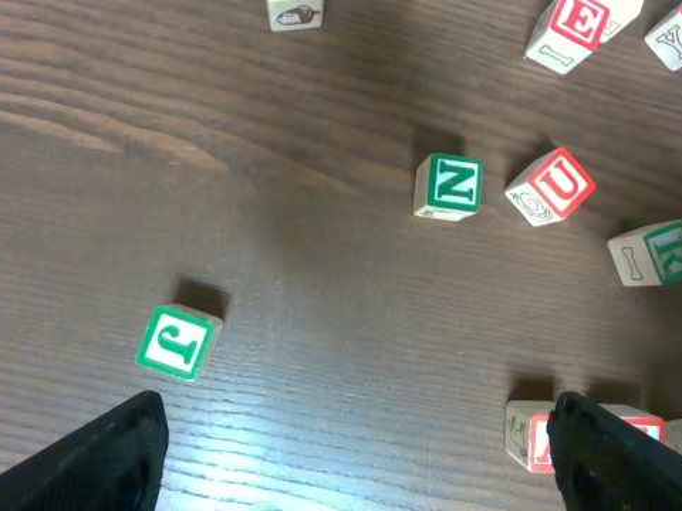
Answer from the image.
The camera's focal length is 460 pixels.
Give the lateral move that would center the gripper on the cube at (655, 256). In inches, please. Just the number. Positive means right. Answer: +6.6
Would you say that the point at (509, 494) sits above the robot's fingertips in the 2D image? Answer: no
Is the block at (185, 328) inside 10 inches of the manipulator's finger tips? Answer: yes
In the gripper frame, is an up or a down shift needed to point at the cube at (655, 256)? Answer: down
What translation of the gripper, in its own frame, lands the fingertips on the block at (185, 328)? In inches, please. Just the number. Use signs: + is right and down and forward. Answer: -3.2, +2.3, +4.5
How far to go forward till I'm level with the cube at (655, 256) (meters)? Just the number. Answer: 0.158
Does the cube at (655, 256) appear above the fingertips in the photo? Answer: yes
